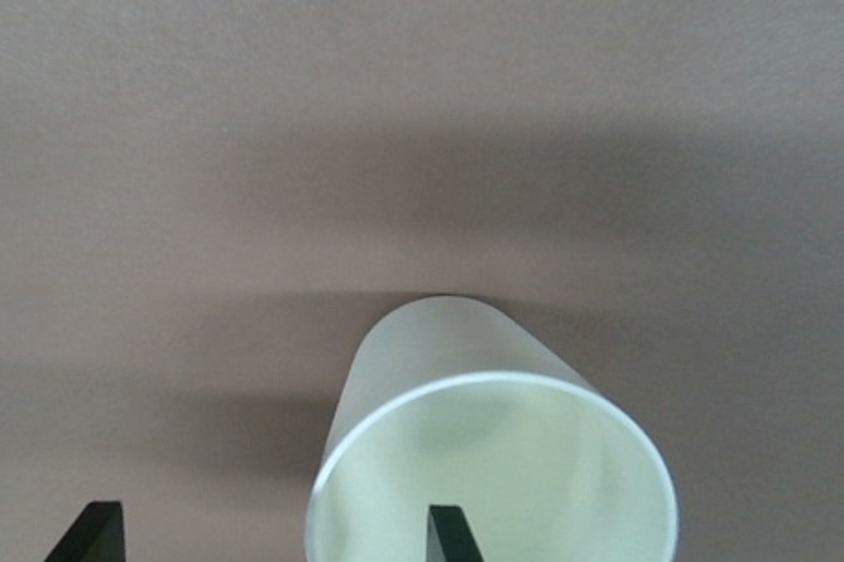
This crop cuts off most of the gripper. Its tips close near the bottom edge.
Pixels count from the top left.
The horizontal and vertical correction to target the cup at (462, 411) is 6 cm right and 2 cm up.
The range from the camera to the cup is 23 cm.
